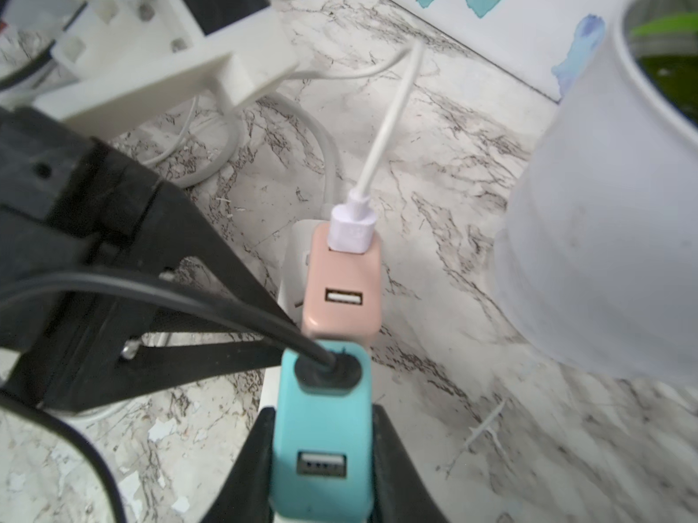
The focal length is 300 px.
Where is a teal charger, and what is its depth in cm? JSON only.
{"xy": [321, 472], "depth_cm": 7.1}
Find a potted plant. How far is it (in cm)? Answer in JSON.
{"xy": [615, 246], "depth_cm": 9.0}
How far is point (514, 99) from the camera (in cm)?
25.5
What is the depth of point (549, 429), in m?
0.141
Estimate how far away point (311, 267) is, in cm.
9.8
